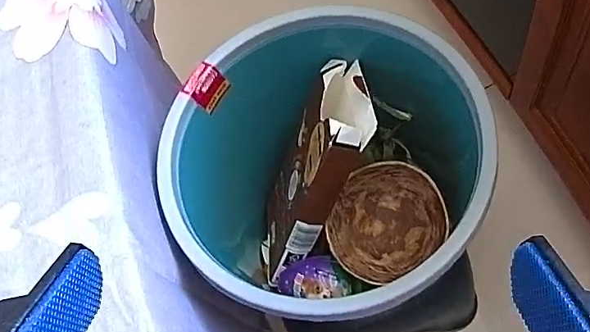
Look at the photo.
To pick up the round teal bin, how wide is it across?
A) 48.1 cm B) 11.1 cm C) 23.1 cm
C
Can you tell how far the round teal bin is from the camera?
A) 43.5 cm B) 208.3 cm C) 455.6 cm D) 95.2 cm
A
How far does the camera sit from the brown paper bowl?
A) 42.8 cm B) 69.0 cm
A
